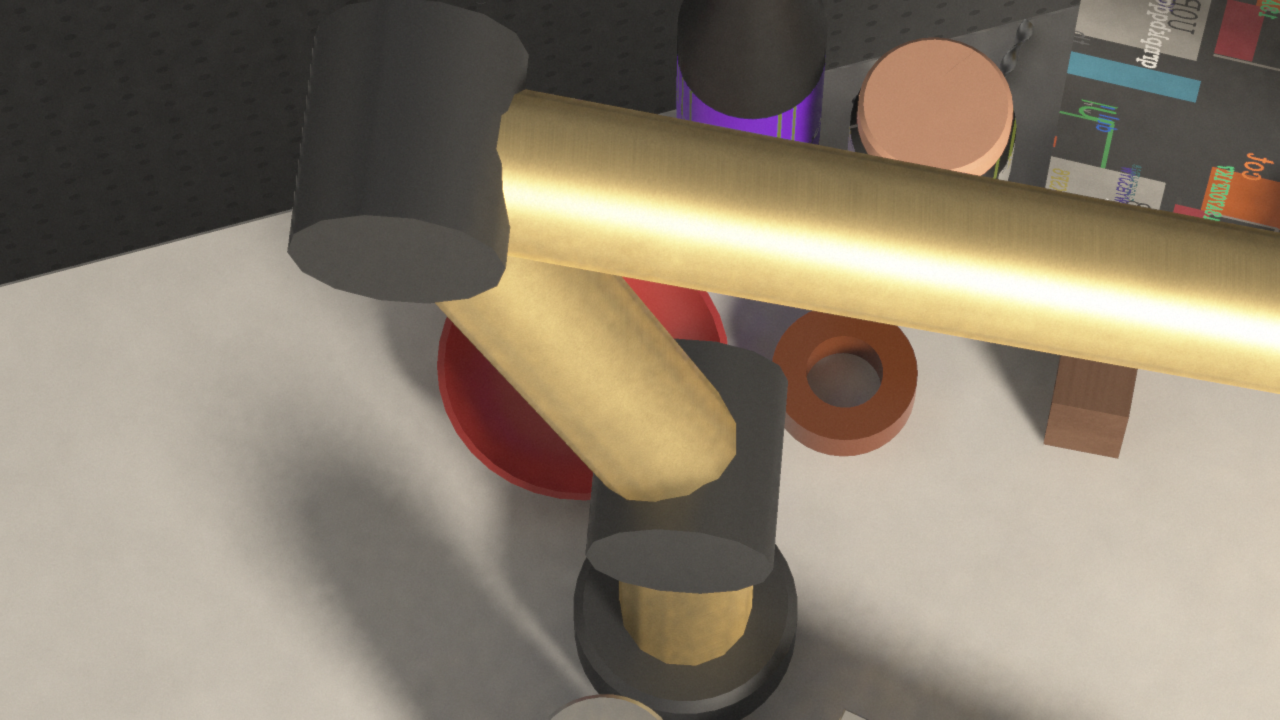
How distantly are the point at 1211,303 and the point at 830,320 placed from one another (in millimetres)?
415

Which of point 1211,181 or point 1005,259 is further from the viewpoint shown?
point 1211,181

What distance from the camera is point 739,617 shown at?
180.0 cm

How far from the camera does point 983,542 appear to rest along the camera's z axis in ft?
6.161

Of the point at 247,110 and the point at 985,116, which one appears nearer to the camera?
the point at 985,116

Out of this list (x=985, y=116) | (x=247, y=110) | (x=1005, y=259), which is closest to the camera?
(x=1005, y=259)

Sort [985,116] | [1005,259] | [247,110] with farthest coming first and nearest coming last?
[247,110] → [985,116] → [1005,259]

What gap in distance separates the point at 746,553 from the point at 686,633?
13.3 centimetres

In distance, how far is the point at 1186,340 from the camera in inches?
58.96

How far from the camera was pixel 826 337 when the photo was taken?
6.207 ft

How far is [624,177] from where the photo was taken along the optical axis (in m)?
1.439

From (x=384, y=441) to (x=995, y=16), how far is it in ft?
2.784

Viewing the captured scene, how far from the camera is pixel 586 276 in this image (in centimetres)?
151.9

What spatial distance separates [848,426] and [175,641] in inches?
11.42

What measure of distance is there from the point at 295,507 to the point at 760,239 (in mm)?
479

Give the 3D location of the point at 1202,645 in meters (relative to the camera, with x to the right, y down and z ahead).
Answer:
(0.230, 0.117, 1.861)

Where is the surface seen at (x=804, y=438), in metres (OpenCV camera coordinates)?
(0.068, 0.033, 1.887)

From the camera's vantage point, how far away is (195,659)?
186.0 centimetres

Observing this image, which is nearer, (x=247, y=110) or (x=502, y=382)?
(x=502, y=382)

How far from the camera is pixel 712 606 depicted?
176.1 cm

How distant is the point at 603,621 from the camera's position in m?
1.829

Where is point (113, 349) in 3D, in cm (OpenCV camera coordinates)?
(-22.1, -0.4, 191.2)

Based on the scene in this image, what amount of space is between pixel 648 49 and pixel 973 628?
2.501 feet
